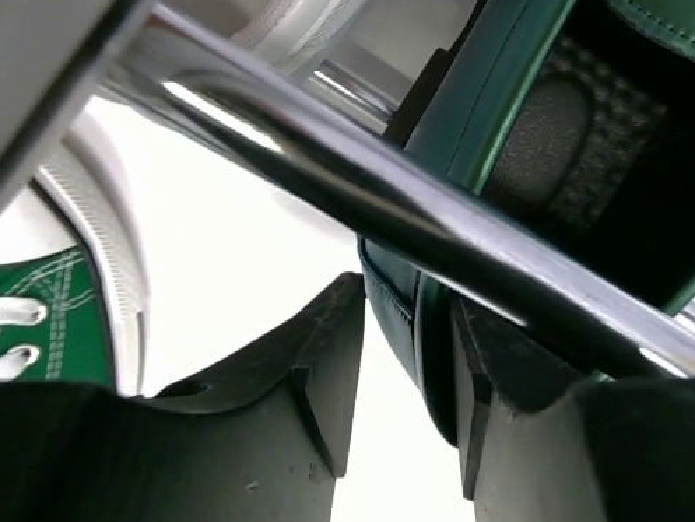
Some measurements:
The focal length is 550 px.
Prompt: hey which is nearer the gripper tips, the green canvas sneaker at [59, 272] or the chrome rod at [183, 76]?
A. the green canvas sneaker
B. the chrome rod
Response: B.

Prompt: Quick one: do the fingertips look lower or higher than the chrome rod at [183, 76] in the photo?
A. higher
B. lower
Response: B.

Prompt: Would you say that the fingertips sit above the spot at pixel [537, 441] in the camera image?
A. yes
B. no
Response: A.

